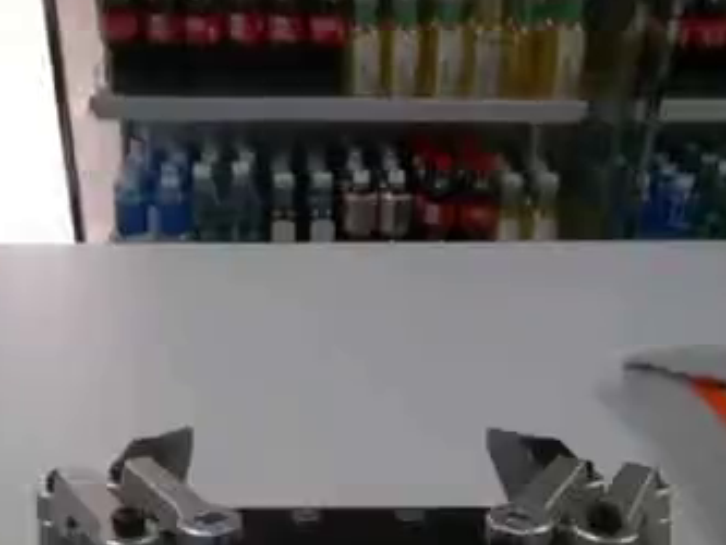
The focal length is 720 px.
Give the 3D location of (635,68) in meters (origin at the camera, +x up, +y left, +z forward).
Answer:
(0.336, -0.445, 1.222)

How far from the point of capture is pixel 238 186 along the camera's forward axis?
4.356 ft

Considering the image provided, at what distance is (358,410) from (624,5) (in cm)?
105.9

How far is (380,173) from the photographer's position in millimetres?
1410

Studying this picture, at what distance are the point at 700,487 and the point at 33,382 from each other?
0.356 metres

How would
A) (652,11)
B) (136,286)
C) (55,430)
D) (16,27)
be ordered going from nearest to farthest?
(55,430) < (136,286) < (652,11) < (16,27)

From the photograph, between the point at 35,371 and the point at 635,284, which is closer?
the point at 35,371

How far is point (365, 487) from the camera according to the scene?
13.56 inches

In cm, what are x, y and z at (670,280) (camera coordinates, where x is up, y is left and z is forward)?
(-0.6, -22.7, 55.7)

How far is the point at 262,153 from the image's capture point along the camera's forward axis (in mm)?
1454

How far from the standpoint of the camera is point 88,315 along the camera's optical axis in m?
0.468

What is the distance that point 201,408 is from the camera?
1.279ft

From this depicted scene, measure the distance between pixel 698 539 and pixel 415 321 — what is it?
0.210m

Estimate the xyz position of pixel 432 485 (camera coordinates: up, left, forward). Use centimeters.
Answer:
(-10.2, -3.2, 34.9)

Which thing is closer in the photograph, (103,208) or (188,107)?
(188,107)

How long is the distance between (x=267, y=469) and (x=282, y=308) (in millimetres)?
158

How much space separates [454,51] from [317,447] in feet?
3.440

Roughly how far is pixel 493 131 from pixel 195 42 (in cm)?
66.0

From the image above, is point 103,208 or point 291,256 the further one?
point 103,208

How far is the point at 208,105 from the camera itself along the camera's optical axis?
1.241 m

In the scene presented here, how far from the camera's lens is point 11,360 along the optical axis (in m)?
0.418

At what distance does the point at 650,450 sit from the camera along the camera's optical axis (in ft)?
1.258

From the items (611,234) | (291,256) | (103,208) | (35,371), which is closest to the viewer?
(35,371)
